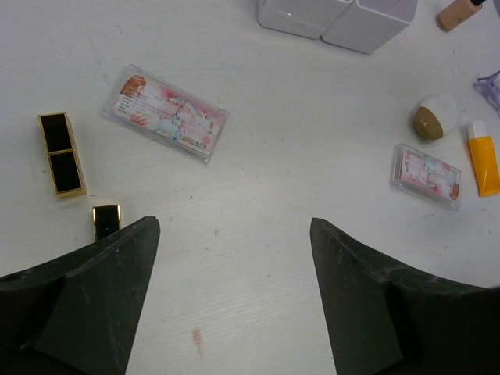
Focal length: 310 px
Input: Does the pink flat packet lie within 400 millimetres of the gripper's fingertips in a direct line? Reply YES or NO.
Output: YES
Input: Horizontally, is the black-gold lipstick to the left or right of the gripper in the frame?
Output: left
Input: So if the arm pushes the gripper 50 millimetres forward, do the fingertips end up past the black-gold lipstick or not? Reply YES or NO.
Output: NO
